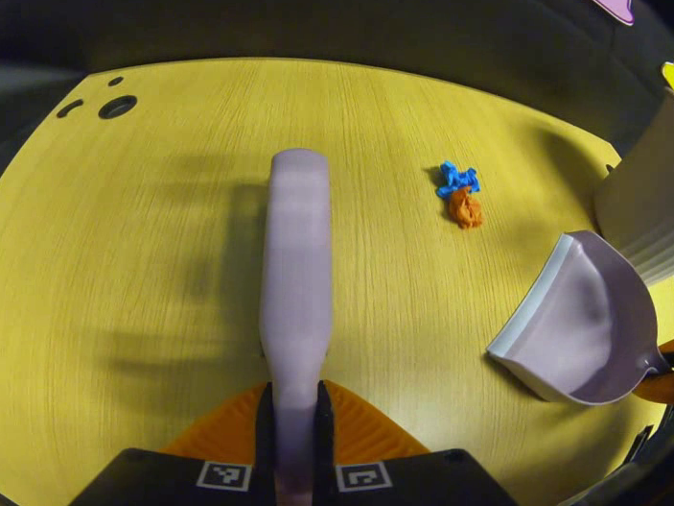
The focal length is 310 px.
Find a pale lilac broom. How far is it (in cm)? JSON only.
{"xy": [297, 260], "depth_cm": 14.0}
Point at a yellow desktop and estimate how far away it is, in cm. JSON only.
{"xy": [86, 279], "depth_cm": 20.2}
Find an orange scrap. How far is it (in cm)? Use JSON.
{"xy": [460, 195], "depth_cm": 24.3}
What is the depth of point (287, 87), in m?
0.321
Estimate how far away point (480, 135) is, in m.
0.312
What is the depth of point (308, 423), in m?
0.106
